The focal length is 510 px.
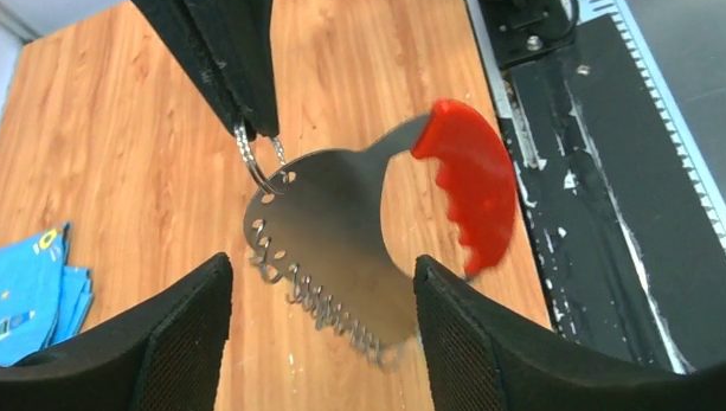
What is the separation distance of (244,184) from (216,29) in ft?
1.441

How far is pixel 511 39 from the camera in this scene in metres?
0.492

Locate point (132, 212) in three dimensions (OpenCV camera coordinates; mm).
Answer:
(-269, 8, 574)

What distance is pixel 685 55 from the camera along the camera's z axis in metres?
0.435

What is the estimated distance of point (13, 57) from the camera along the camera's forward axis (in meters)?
0.829

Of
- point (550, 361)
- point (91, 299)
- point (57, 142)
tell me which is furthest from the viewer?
point (57, 142)

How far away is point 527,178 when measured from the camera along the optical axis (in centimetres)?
43.9

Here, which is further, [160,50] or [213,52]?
[160,50]

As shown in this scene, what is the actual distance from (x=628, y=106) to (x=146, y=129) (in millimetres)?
527

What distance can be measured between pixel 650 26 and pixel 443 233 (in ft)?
0.832

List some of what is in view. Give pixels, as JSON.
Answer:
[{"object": "keyring", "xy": [248, 154]}]

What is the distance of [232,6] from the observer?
0.112m

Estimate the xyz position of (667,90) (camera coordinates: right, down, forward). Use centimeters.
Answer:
(24.4, -9.3, 42.7)

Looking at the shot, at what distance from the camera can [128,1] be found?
0.762m

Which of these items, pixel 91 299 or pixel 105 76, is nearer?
pixel 91 299

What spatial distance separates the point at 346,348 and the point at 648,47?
360 millimetres

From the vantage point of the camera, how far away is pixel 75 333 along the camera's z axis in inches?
20.58

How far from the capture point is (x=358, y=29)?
573mm
